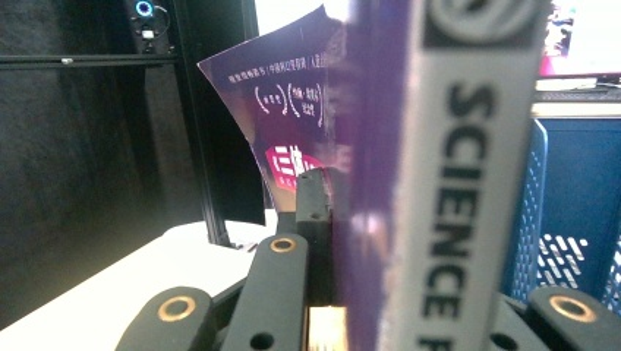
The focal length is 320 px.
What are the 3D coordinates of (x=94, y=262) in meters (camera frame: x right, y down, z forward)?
(-0.871, 0.354, 1.278)

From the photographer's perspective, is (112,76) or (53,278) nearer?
(53,278)

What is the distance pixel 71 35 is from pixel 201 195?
33.97 inches

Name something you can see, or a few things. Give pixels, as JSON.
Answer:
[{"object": "book", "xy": [381, 182]}]

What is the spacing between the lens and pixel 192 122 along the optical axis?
5.069 ft

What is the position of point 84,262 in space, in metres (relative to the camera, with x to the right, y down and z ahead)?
(-0.885, 0.344, 1.240)

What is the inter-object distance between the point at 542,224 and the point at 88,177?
143.0cm

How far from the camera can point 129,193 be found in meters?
1.400

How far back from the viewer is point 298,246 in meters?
0.074

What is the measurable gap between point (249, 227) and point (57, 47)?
1.222 meters

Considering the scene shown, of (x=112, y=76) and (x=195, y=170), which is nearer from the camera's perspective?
(x=112, y=76)

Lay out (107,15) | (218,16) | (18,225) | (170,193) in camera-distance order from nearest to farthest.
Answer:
(18,225) → (107,15) → (218,16) → (170,193)

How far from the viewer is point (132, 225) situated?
1.426 meters

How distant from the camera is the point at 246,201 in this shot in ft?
5.519

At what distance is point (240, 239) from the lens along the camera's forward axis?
73.56 inches

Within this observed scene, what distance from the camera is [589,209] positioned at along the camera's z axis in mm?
338

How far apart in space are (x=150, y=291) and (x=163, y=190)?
44.68 inches

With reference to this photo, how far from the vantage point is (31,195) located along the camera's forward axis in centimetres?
107.5
